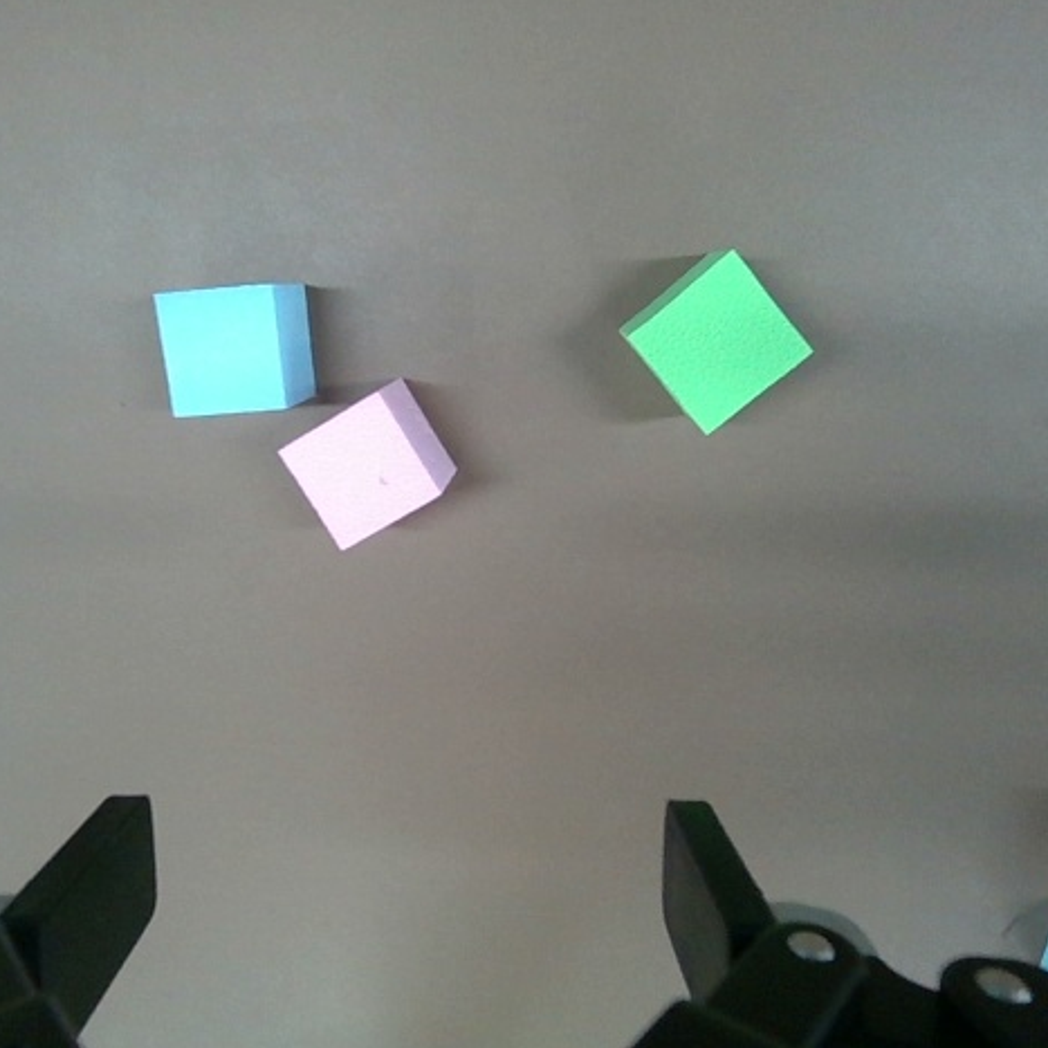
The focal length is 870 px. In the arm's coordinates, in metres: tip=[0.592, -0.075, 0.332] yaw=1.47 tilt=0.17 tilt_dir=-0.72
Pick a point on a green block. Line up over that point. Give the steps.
Green block: at (716, 342)
Spot straight below the gripper: (502, 497)
Error right in the picture ~ 0.104 m
Error up in the picture ~ 0.086 m
Picture right, in the arm's axes = (cos(yaw), sin(yaw)) = (cos(1.47), sin(1.47)) = (0.101, 0.995)
Picture up, in the arm's axes = (-sin(yaw), cos(yaw)) = (-0.995, 0.101)
Move = error right * picture right + error up * picture up = 0.104 * (0.101, 0.995) + 0.086 * (-0.995, 0.101) = (-0.075, 0.112) m
Goal = tip + move = (0.592, -0.075) + (-0.075, 0.112) = (0.517, 0.037) m
Length of the move = sqrt((-0.075)**2 + 0.112**2) = 0.135 m
Already lined up (within 0.02 m)? 0.135 >= 0.02, so no
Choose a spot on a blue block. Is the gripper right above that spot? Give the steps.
Blue block: at (234, 342)
Spot straight below the gripper: (502, 497)
Error right in the picture ~ -0.126 m
Error up in the picture ~ 0.091 m
Picture right, in the arm's axes = (cos(yaw), sin(yaw)) = (cos(1.47), sin(1.47)) = (0.101, 0.995)
Picture up, in the arm's axes = (-sin(yaw), cos(yaw)) = (-0.995, 0.101)
Move = error right * picture right + error up * picture up = -0.126 * (0.101, 0.995) + 0.091 * (-0.995, 0.101) = (-0.103, -0.116) m
Goal = tip + move = (0.592, -0.075) + (-0.103, -0.116) = (0.489, -0.191) m
Length of the move = sqrt((-0.103)**2 + (-0.116)**2) = 0.155 m
Lined up (within 0.02 m)? 0.155 >= 0.02, so no
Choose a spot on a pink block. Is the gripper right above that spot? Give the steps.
Pink block: at (369, 465)
Spot straight below the gripper: (502, 497)
Error right in the picture ~ -0.062 m
Error up in the picture ~ 0.029 m
Picture right, in the arm's axes = (cos(yaw), sin(yaw)) = (cos(1.47), sin(1.47)) = (0.101, 0.995)
Picture up, in the arm's axes = (-sin(yaw), cos(yaw)) = (-0.995, 0.101)
Move = error right * picture right + error up * picture up = -0.062 * (0.101, 0.995) + 0.029 * (-0.995, 0.101) = (-0.035, -0.059) m
Goal = tip + move = (0.592, -0.075) + (-0.035, -0.059) = (0.557, -0.134) m
Length of the move = sqrt((-0.035)**2 + (-0.059)**2) = 0.069 m
Lined up (within 0.02 m)? 0.069 >= 0.02, so no
